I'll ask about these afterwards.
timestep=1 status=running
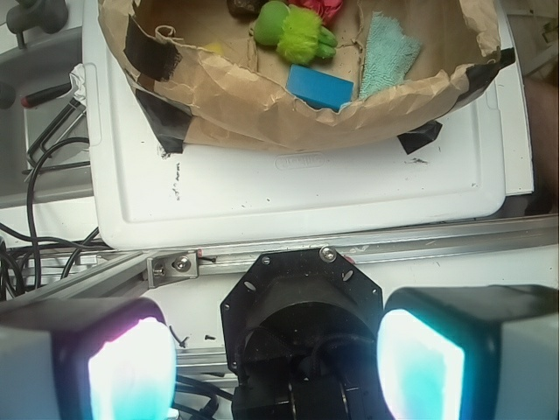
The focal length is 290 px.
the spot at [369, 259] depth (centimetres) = 28.3
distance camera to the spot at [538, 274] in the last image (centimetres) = 28.2
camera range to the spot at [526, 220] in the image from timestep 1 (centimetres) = 27.8
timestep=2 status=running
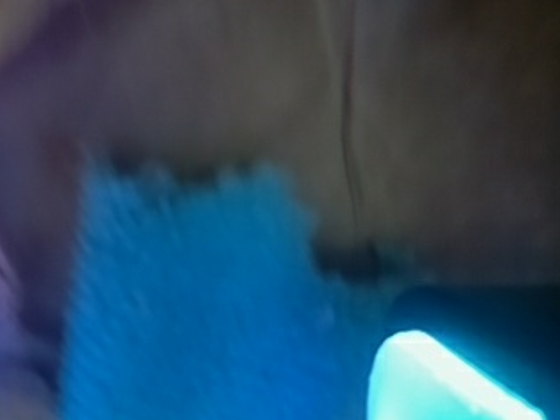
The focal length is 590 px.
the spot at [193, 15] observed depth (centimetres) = 7.4
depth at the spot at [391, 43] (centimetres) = 8.0
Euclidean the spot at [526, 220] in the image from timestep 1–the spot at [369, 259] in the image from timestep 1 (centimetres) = 17.4
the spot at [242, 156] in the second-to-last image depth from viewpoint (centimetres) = 28.4
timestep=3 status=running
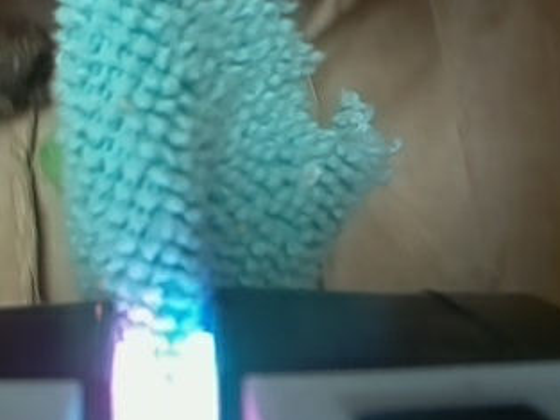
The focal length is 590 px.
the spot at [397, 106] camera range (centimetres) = 21.0
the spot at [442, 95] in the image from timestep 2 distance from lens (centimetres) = 8.3
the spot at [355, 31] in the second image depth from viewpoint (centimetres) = 7.9
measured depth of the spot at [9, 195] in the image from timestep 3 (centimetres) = 19.7
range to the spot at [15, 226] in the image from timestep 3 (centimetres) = 19.8
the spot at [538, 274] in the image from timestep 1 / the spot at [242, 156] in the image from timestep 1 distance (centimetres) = 33.9
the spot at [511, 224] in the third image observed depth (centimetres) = 21.4
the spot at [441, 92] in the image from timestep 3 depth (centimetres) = 21.2
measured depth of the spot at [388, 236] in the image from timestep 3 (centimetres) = 20.8
